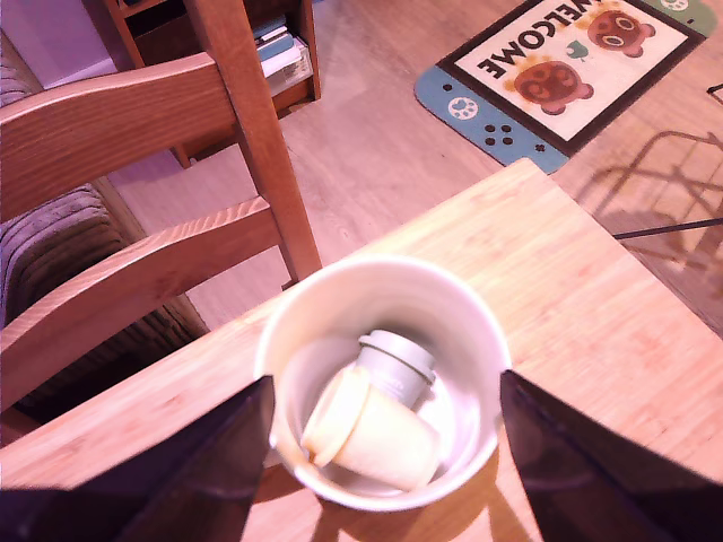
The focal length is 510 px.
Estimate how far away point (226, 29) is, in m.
0.321
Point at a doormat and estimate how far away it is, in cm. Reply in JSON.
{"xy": [533, 87], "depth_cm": 135.5}
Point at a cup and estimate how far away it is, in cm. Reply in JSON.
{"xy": [410, 298], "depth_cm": 19.2}
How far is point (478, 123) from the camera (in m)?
1.299
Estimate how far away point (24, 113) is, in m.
0.297
